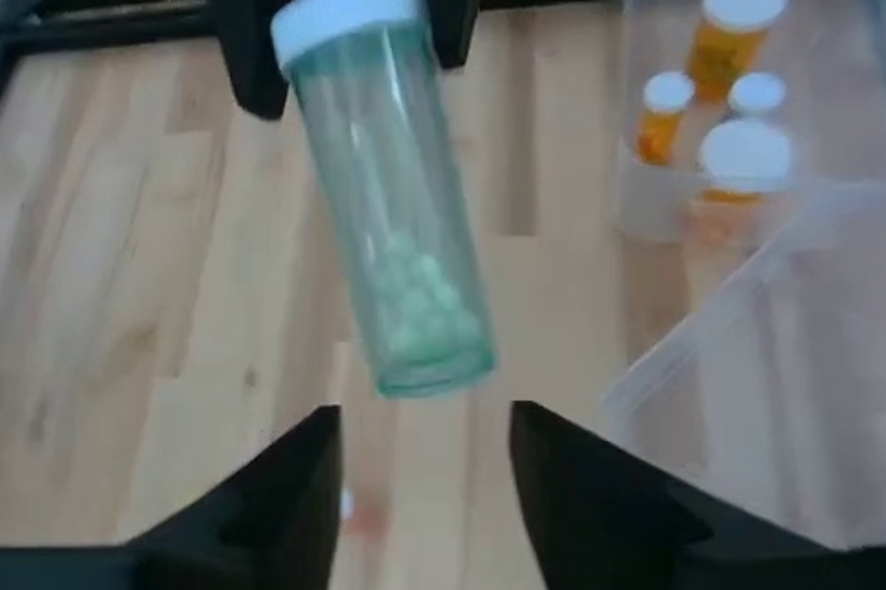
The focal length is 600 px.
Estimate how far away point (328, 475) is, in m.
0.087
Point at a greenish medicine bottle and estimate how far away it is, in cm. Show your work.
Location: (390, 208)
Opposite edges: (327, 203), (458, 174)
Span in the image = sqrt((458 - 327)**2 + (203 - 174)**2) = 134 px
Physical span ~ 2.3 cm
Depth = focal length * physical span / span in the image = 600 * 2.3 / 134 = 10.3 cm
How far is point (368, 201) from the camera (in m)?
0.098
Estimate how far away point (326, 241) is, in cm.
43.6
